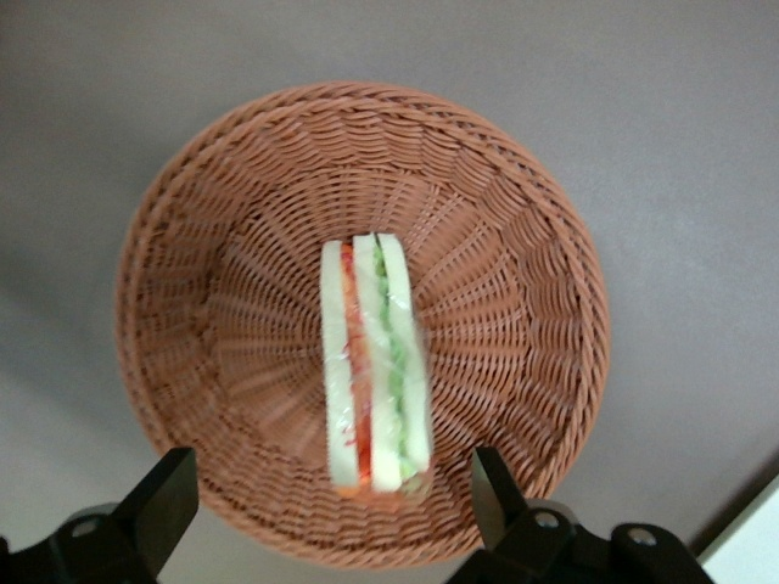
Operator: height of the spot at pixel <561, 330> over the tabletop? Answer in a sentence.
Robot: Measured up from the tabletop, the spot at pixel <561, 330> is at 0.035 m.
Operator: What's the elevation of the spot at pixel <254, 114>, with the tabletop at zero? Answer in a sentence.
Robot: The spot at pixel <254, 114> is 0.052 m above the tabletop.
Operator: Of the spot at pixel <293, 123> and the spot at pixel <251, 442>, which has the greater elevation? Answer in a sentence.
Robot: The one that's higher is the spot at pixel <293, 123>.
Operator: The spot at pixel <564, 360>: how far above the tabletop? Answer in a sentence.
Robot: Measured up from the tabletop, the spot at pixel <564, 360> is at 0.038 m.
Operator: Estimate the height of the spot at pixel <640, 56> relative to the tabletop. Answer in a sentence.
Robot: The spot at pixel <640, 56> is 0.000 m above the tabletop.
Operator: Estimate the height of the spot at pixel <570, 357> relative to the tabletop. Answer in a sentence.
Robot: Measured up from the tabletop, the spot at pixel <570, 357> is at 0.042 m.
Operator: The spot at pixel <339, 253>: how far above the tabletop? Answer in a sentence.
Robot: The spot at pixel <339, 253> is 0.041 m above the tabletop.
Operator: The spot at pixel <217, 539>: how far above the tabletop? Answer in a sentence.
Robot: Relative to the tabletop, the height of the spot at pixel <217, 539> is 0.000 m.
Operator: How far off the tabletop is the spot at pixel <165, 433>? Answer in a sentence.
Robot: Relative to the tabletop, the height of the spot at pixel <165, 433> is 0.056 m.
